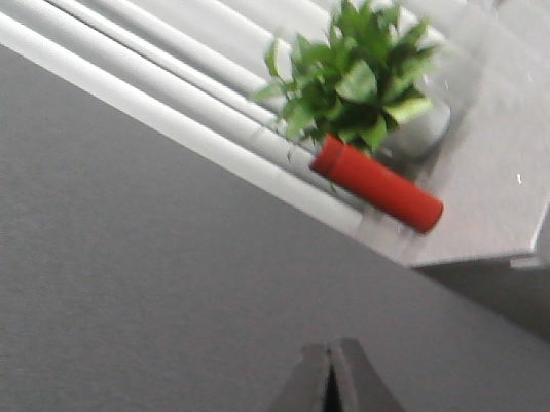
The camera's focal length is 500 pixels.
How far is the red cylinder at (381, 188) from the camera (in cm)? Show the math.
Physical size ≈ 21.4 cm
Endpoints: (319, 151), (438, 221)
Size in pixels = √((438 − 319)² + (221 − 151)²) = 138 px
Distance from the camera = focal length × physical size ÷ size in pixels = 500 × 21.4 ÷ 138 = 77.5 cm
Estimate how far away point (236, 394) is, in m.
0.354
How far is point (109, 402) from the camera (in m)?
0.312
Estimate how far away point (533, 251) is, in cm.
53.6
